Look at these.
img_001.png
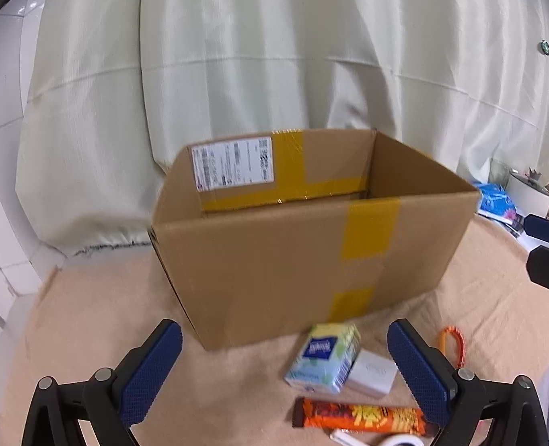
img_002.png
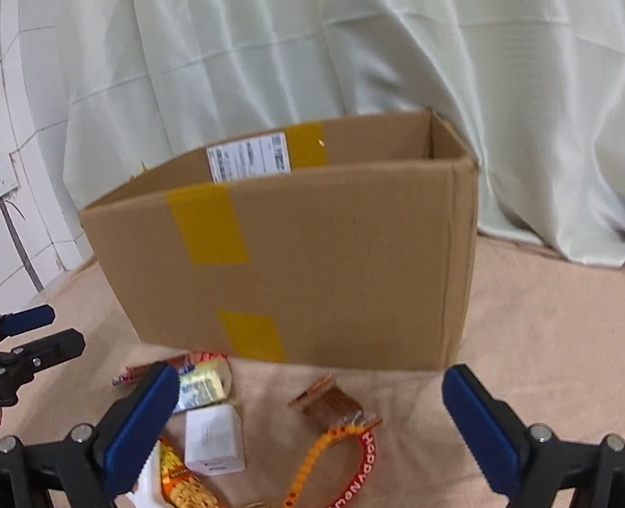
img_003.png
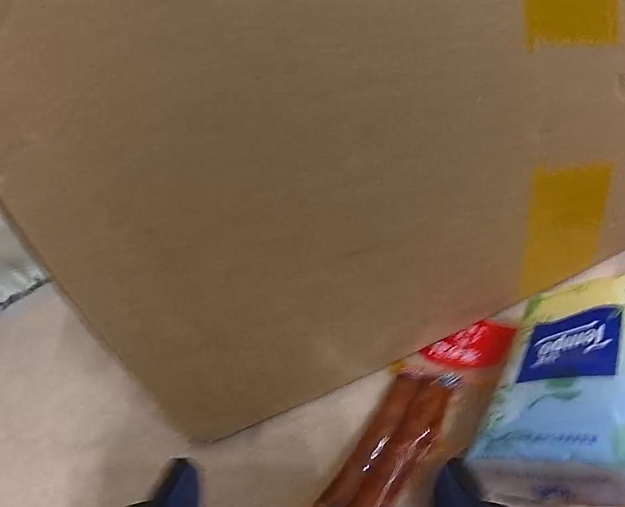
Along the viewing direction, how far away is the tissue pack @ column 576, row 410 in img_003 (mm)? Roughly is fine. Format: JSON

{"answer_mm": 87}

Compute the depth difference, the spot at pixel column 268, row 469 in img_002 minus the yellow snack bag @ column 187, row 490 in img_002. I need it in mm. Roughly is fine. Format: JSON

{"answer_mm": 30}

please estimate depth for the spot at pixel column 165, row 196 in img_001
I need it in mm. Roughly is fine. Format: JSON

{"answer_mm": 226}

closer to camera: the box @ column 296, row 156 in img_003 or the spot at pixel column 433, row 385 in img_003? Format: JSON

{"answer": "box @ column 296, row 156 in img_003"}

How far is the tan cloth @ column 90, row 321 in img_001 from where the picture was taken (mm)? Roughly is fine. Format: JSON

{"answer_mm": 299}

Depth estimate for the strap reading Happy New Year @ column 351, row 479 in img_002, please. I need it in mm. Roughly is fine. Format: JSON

{"answer_mm": 150}

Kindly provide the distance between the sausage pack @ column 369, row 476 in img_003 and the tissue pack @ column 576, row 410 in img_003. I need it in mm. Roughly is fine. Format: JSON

{"answer_mm": 71}

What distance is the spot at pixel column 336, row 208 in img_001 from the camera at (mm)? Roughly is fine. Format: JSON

{"answer_mm": 188}

